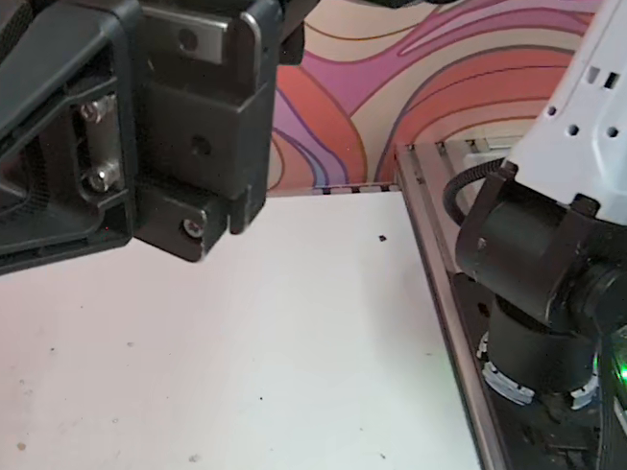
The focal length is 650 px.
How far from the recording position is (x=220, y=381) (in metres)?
0.53

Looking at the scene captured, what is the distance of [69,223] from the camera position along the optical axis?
0.546 ft

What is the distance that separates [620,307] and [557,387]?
6.9cm

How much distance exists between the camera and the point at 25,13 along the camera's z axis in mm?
148

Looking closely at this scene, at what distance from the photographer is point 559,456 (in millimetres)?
487

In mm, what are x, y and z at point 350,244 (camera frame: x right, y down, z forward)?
(26, 7, 663)

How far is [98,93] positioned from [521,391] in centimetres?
42.1

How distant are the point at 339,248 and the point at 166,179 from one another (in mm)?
486

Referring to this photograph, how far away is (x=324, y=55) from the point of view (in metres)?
0.72

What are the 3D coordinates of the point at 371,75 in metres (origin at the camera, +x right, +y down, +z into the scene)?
(0.051, -0.160, 0.745)

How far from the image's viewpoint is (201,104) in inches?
6.40

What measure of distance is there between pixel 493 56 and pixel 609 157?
0.35 meters

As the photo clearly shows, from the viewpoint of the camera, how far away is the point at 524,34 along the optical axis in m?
0.74

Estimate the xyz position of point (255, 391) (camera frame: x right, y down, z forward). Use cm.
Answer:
(-4.9, 11.4, 52.4)

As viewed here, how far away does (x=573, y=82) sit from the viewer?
43.7 centimetres

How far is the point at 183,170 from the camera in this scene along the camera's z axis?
0.17 m
